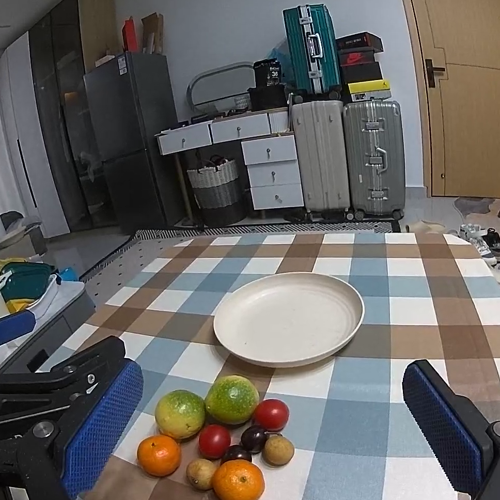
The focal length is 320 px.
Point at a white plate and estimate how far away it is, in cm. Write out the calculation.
Pixel: (293, 318)
Edge pixels: (214, 329), (363, 311)
Apparent span = √((363 − 214)² + (329 − 311)²) = 150 px
Real span ≈ 19.6 cm
Distance from the camera = focal length × real span / apparent span = 320 × 19.6 / 150 = 41.8 cm
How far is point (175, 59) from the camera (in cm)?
211.6
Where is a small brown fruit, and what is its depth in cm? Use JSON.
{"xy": [199, 470], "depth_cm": 22.3}
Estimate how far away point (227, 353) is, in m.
0.395
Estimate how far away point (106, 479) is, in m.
0.235
